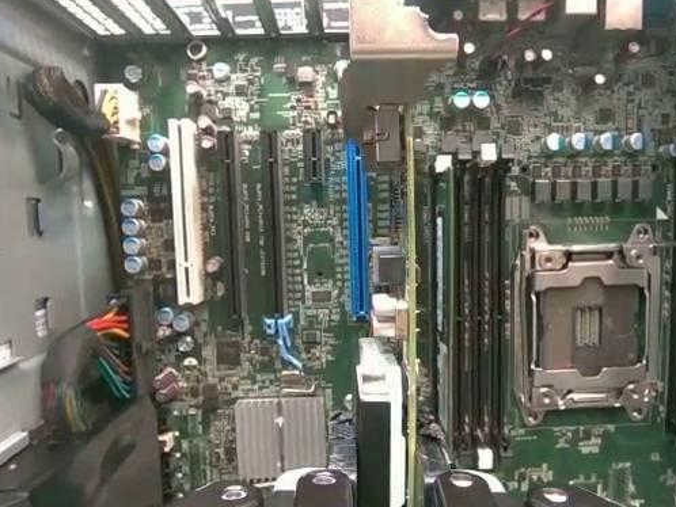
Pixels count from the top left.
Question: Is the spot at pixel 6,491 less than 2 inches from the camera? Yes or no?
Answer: No.

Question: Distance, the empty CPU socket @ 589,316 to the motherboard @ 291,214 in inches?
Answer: 6.2 inches.

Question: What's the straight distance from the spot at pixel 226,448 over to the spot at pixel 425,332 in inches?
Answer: 4.6 inches.

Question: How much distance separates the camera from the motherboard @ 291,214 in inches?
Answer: 10.4 inches.

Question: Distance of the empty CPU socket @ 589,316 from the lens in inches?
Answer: 10.4 inches.

